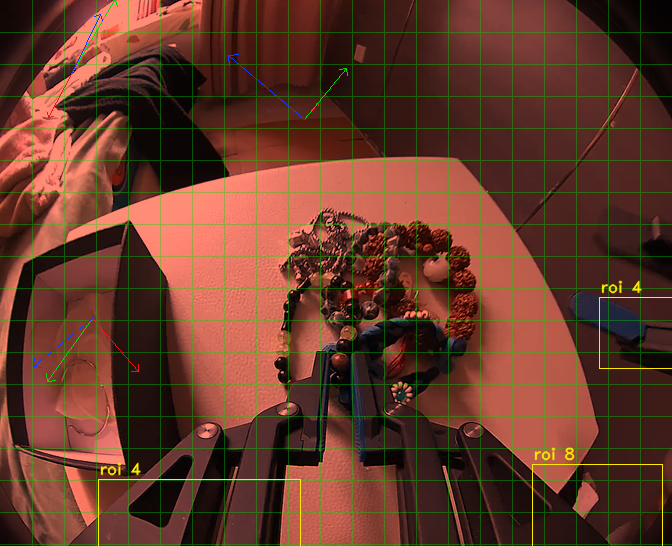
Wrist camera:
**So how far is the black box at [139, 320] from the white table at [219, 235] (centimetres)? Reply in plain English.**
Between the black box at [139, 320] and the white table at [219, 235], the distance is 8.7 centimeters.

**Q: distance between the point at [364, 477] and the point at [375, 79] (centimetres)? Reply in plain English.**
The point at [364, 477] and the point at [375, 79] sit about 118.4 centimeters from each other.

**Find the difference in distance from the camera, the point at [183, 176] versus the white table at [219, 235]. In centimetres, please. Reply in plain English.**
Taking the white table at [219, 235] as the reference, the point at [183, 176] is farther away by 41.5 centimeters.

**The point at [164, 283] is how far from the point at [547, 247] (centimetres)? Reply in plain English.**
The Euclidean distance from the point at [547, 247] to the point at [164, 283] measures 67.2 centimeters.

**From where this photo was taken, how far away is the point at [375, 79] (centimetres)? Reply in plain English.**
From the lens, the point at [375, 79] is about 78.2 centimeters away.

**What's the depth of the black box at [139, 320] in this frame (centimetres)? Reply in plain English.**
The z-distance from the camera to the black box at [139, 320] is 9.6 centimeters.

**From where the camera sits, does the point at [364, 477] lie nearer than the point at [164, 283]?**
Yes.

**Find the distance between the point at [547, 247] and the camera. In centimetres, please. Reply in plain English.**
The estimated depth of the point at [547, 247] from the camera is 44.1 centimeters.

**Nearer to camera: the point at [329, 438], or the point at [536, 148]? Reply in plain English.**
Between the point at [536, 148] and the point at [329, 438], the nearer to the camera turns out to be the point at [329, 438].

